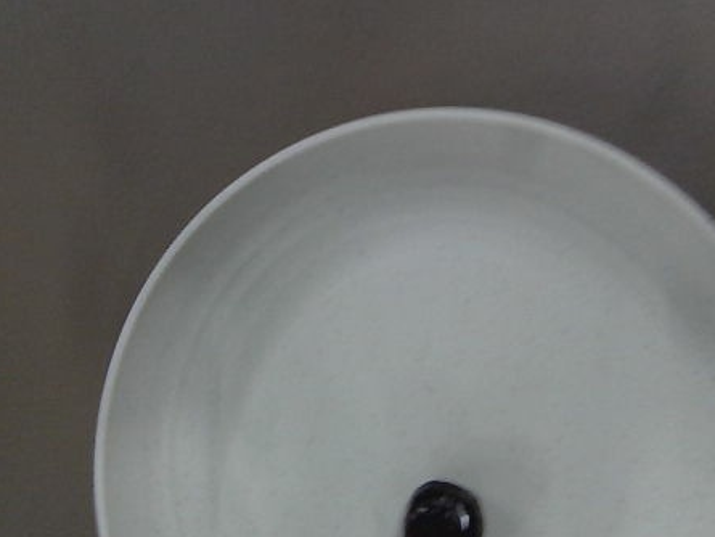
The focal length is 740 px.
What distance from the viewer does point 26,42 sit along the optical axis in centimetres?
26.9

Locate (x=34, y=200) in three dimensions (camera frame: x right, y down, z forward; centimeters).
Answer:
(-11.2, -2.4, 26.6)

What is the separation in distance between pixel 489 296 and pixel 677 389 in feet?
0.20

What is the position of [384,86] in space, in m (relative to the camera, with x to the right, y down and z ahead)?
(0.009, -0.059, 0.239)

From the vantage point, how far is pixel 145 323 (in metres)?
0.23

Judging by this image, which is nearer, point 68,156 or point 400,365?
point 400,365

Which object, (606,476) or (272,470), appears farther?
(272,470)

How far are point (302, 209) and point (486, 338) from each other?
0.226 ft

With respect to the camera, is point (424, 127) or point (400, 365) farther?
point (400, 365)

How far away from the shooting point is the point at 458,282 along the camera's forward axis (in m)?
0.23

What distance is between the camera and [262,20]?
0.25 meters

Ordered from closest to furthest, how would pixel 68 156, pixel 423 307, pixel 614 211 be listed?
pixel 614 211
pixel 423 307
pixel 68 156

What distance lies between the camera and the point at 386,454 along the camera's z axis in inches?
9.15

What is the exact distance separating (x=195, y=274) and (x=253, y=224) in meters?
0.02

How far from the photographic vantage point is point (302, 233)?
23.4cm

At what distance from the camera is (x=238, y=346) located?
240 millimetres

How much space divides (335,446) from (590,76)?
140 mm

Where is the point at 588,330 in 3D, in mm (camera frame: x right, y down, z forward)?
(69, 19, 219)

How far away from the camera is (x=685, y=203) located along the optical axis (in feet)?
0.62

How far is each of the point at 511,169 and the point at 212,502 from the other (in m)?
0.14

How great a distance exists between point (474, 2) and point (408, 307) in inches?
3.91

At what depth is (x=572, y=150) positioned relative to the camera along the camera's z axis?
0.656 feet

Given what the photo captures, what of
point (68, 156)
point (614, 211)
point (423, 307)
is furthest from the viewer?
point (68, 156)
